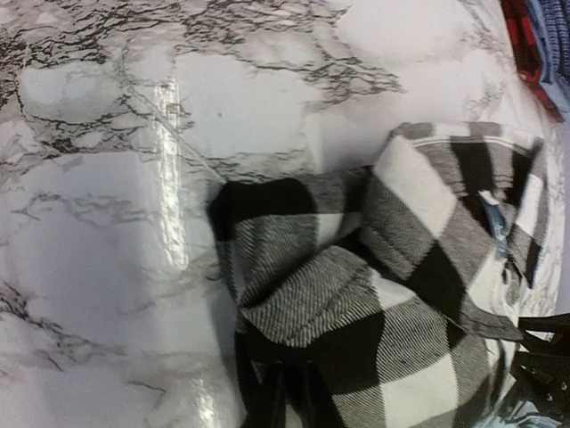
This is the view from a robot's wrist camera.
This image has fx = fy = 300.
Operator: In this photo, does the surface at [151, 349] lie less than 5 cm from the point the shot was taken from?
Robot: No
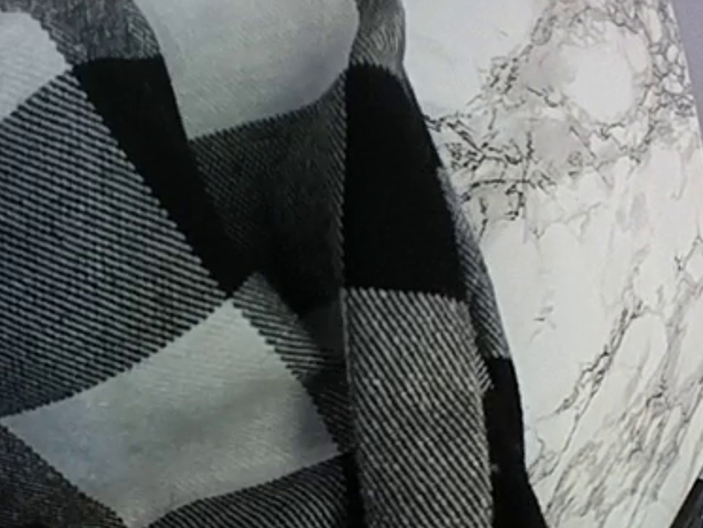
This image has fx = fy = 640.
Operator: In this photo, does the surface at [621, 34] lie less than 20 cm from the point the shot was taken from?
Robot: No
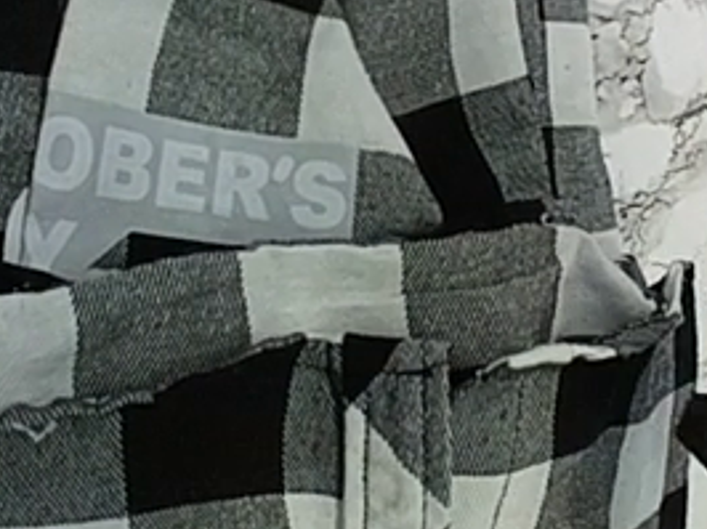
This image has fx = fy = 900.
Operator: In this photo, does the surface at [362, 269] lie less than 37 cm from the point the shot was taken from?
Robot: Yes
